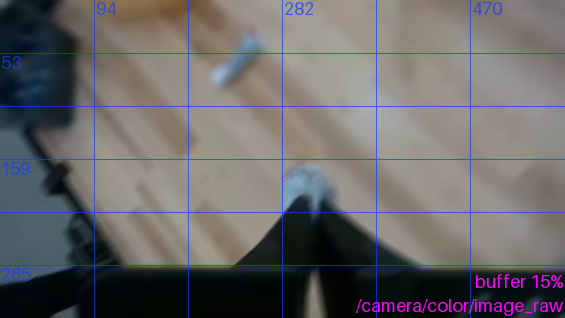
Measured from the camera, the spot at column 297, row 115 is forty-two centimetres away.
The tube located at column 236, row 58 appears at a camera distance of forty-four centimetres.
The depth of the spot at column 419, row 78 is thirty-nine centimetres.
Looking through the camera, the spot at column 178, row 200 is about forty-six centimetres away.
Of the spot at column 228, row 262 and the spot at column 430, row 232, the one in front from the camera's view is the spot at column 430, row 232.
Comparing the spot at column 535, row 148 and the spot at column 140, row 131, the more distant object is the spot at column 140, row 131.
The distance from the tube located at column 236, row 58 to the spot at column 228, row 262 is thirty-one centimetres.
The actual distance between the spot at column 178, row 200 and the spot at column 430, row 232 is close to thirty-seven centimetres.
